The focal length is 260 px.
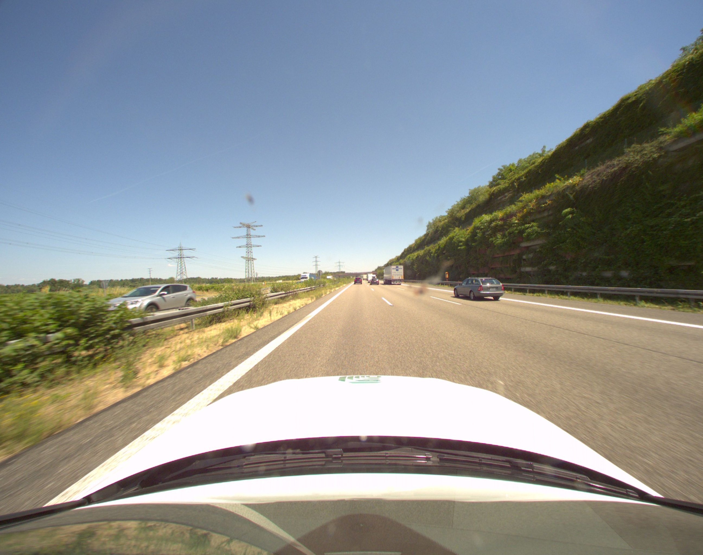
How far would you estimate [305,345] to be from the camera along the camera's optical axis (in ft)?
20.0

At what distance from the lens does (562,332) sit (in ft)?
22.3

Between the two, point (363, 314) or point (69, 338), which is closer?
point (69, 338)

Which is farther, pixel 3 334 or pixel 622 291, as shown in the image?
pixel 622 291

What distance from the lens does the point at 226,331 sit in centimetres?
676

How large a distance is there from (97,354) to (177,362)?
119cm

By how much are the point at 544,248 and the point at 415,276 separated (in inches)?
2070

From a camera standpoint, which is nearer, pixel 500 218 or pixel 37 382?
pixel 37 382

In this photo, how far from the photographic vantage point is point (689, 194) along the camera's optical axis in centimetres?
1310

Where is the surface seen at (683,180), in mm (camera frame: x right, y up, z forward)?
(16662, 4806, 13396)

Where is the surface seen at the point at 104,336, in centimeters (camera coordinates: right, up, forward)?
(-440, -105, 460)

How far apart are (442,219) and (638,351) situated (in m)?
76.2

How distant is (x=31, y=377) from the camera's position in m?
3.86

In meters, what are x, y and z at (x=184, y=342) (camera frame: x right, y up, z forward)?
(-4.23, -1.62, 6.45)

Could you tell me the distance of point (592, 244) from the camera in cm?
1814

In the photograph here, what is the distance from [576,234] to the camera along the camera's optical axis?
19.3 meters

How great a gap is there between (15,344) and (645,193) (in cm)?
2478

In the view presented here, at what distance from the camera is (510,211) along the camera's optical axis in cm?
2948

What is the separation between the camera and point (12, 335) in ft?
11.6

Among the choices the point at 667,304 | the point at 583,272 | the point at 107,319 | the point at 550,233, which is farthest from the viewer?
the point at 550,233

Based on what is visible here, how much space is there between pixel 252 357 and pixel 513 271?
1129 inches

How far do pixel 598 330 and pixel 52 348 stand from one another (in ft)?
36.9

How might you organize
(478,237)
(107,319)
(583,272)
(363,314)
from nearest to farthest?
(107,319) → (363,314) → (583,272) → (478,237)
